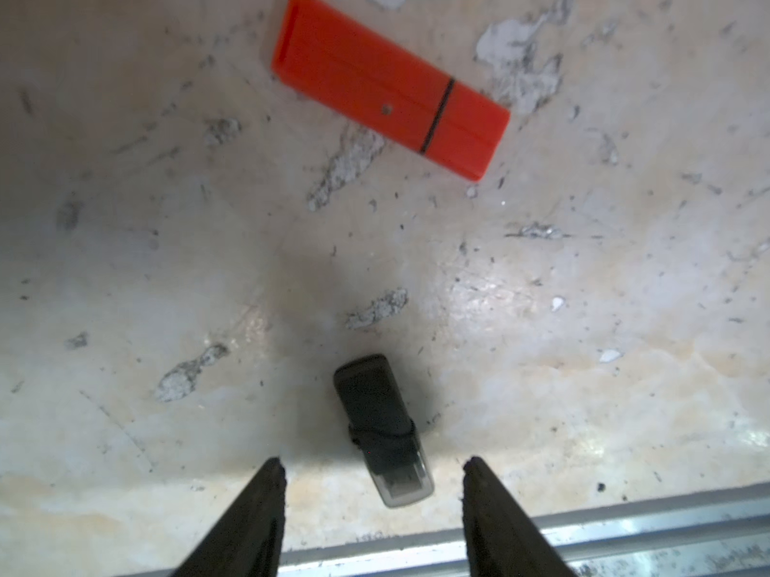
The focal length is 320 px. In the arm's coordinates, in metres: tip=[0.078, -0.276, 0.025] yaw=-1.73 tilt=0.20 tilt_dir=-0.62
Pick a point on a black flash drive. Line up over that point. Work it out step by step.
Black flash drive: at (372, 400)
Going straight down, the gripper lands at: (379, 444)
Gap right in the image ~ -0.001 m
Gap up in the image ~ 0.015 m
Image right, in the arm's axes = (cos(yaw), sin(yaw)) = (cos(-1.73), sin(-1.73)) = (-0.159, -0.987)
Image up, in the arm's axes = (-sin(yaw), cos(yaw)) = (0.987, -0.159)
Move = gap right * image right + gap up * image up = -0.001 * (-0.159, -0.987) + 0.015 * (0.987, -0.159) = (0.015, -0.001) m
New position = tip + move = (0.078, -0.276) + (0.015, -0.001) = (0.093, -0.277) m
Length of the move = sqrt(0.015**2 + (-0.001)**2) = 0.015 m
Lined up already (within 0.02 m)? 0.015 < 0.02, so yes
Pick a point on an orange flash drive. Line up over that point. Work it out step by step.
Orange flash drive: at (391, 90)
Going straight down, the gripper lands at: (379, 444)
Gap right in the image ~ 0.003 m
Gap up in the image ~ 0.095 m
Image right, in the arm's axes = (cos(yaw), sin(yaw)) = (cos(-1.73), sin(-1.73)) = (-0.159, -0.987)
Image up, in the arm's axes = (-sin(yaw), cos(yaw)) = (0.987, -0.159)
Move = gap right * image right + gap up * image up = 0.003 * (-0.159, -0.987) + 0.095 * (0.987, -0.159) = (0.093, -0.018) m
New position = tip + move = (0.078, -0.276) + (0.093, -0.018) = (0.171, -0.294) m
Length of the move = sqrt(0.093**2 + (-0.018)**2) = 0.095 m
Lined up already (within 0.02 m)? 0.095 >= 0.02, so no
